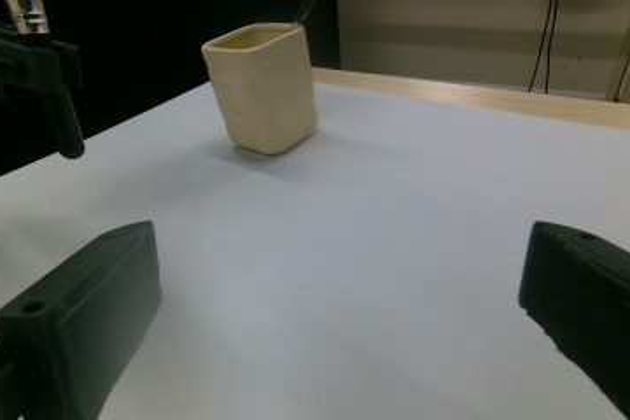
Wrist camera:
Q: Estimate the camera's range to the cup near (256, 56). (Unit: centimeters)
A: 32.5 centimeters, roughly.
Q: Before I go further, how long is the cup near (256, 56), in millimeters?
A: It's about 135 millimeters long.
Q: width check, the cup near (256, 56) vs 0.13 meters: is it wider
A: no
